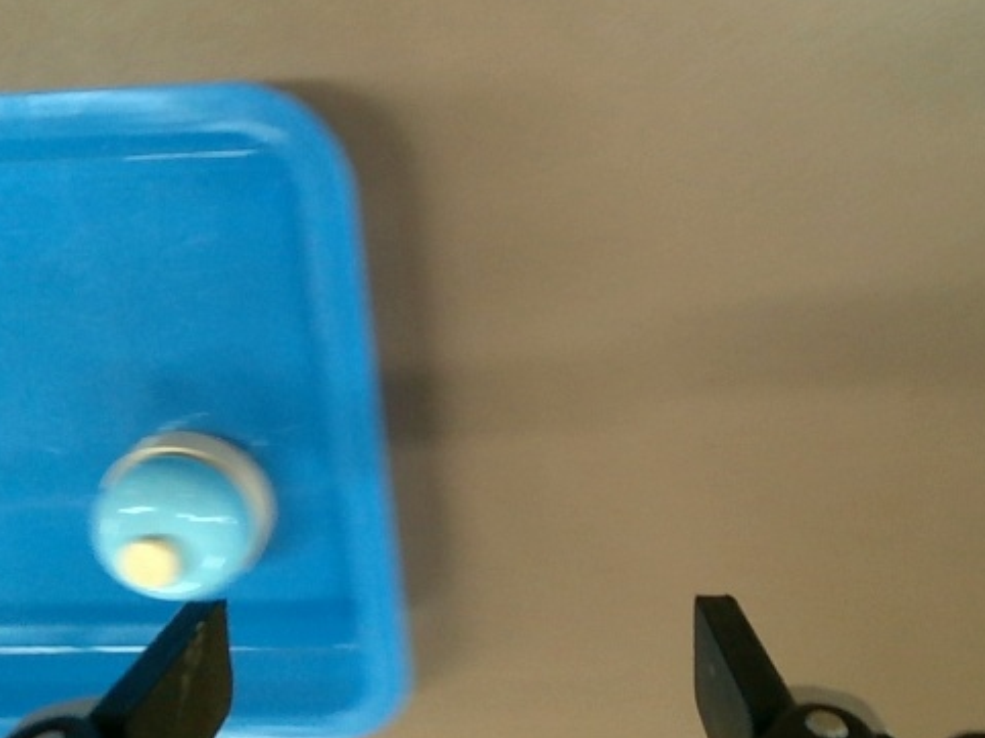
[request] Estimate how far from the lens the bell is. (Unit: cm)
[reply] 28.6 cm.
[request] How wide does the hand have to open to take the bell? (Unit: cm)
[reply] 6.5 cm.
